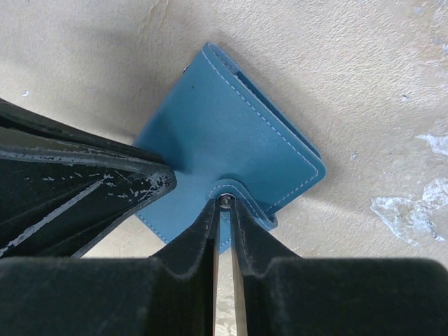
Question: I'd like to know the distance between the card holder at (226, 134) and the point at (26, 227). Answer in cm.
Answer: 8.9cm.

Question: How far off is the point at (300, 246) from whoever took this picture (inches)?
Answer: 6.8in.

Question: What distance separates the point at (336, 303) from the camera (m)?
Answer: 0.030m.

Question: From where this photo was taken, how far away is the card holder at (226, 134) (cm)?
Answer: 14.0cm.

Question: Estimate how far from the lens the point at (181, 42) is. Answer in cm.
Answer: 14.5cm.

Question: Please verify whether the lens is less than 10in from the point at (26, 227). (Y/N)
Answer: Y.

